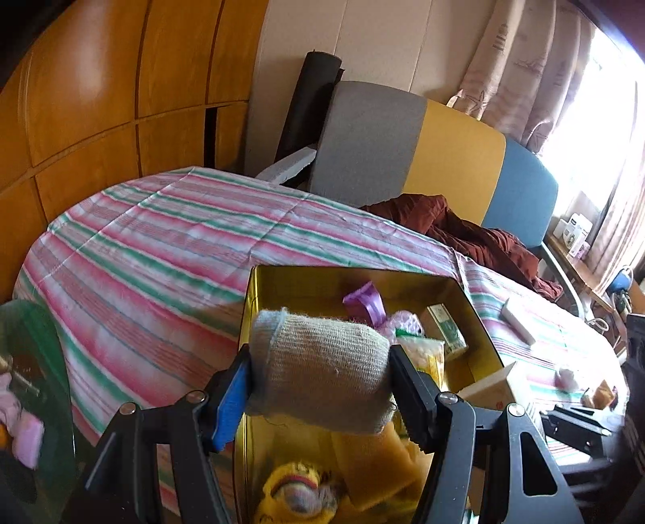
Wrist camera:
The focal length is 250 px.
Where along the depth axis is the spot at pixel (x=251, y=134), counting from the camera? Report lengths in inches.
The distance between the lens and the spot at pixel (x=251, y=134) is 47.0 inches.
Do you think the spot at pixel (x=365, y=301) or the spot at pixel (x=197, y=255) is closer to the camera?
Between the spot at pixel (x=197, y=255) and the spot at pixel (x=365, y=301), the nearer to the camera turns out to be the spot at pixel (x=365, y=301).
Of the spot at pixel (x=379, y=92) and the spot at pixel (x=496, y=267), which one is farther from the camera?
For the spot at pixel (x=496, y=267) versus the spot at pixel (x=379, y=92), the deeper object is the spot at pixel (x=379, y=92).
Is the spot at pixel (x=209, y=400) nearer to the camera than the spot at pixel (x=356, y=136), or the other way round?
Weighing the spot at pixel (x=356, y=136) against the spot at pixel (x=209, y=400) for camera distance, the nearer is the spot at pixel (x=209, y=400).
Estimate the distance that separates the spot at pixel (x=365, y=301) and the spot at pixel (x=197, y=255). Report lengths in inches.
A string stretched from the spot at pixel (x=365, y=301) to the spot at pixel (x=197, y=255) would measure 10.0 inches.
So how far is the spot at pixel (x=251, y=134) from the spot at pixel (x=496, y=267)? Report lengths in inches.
distance from the spot at pixel (x=251, y=134) to the spot at pixel (x=496, y=267) is roughly 53.1 inches
